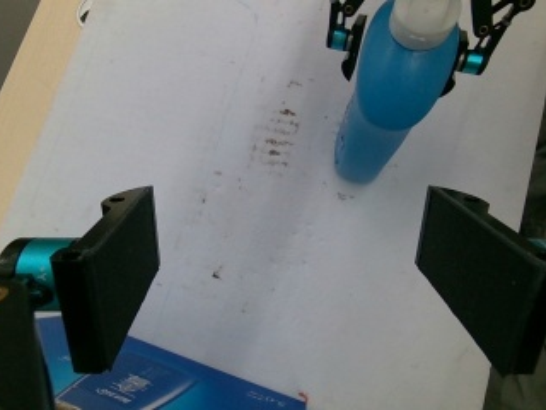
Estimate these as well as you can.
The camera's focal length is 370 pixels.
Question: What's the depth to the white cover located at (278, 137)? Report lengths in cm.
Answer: 38.1

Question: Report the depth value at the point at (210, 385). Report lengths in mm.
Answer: 304

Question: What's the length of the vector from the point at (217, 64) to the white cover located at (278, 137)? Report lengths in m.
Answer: 0.110

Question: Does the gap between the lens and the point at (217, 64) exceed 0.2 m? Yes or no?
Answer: Yes

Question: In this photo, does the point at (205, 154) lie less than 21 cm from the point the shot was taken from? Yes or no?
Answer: No

